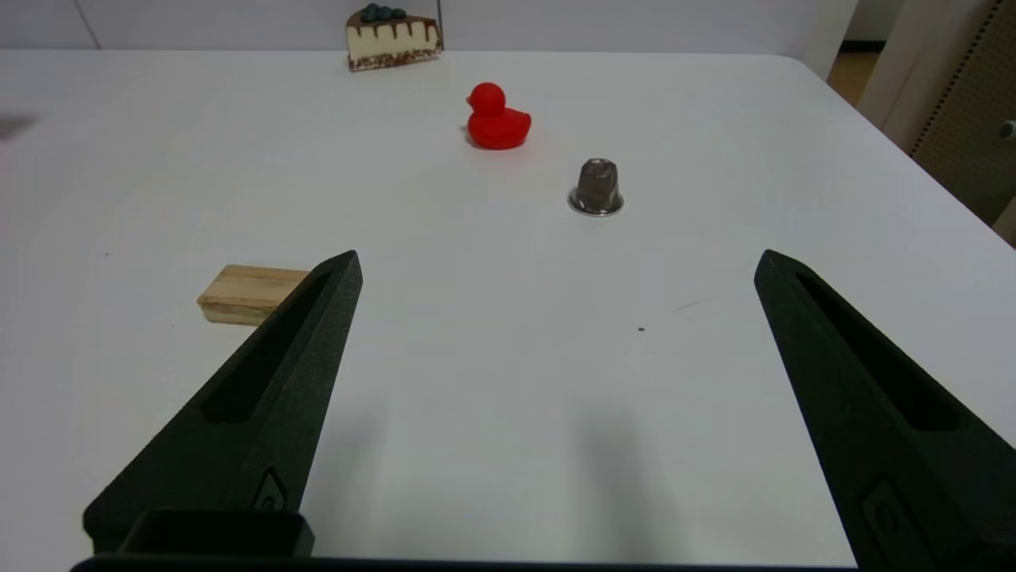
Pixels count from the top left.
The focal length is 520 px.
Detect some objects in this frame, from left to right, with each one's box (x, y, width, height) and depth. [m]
1. wooden block: [198, 265, 111, 61]; 0.258 m
2. cake slice: [347, 3, 95, 69]; 0.523 m
3. red rubber duck: [467, 83, 65, 66]; 0.393 m
4. silver coffee capsule: [568, 158, 56, 59]; 0.329 m

